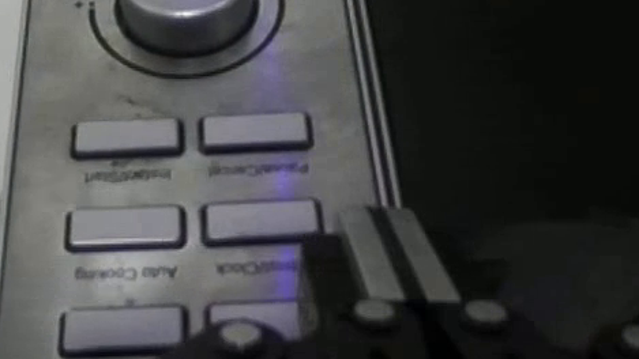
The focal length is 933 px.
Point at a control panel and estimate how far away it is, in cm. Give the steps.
Position in the image: (178, 94)
Endpoints: (11, 123), (387, 161)
Span in the image = sqrt((387 - 11)^2 + (161 - 123)^2) = 378 px
Physical span ≈ 8.0 cm
Distance = focal length * physical span / span in the image = 933 * 8.0 / 378 = 19.7 cm
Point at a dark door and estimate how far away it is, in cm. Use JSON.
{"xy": [563, 10], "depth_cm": 21.4}
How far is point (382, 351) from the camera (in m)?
0.114
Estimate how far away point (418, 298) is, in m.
0.131
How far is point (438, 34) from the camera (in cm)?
21.1
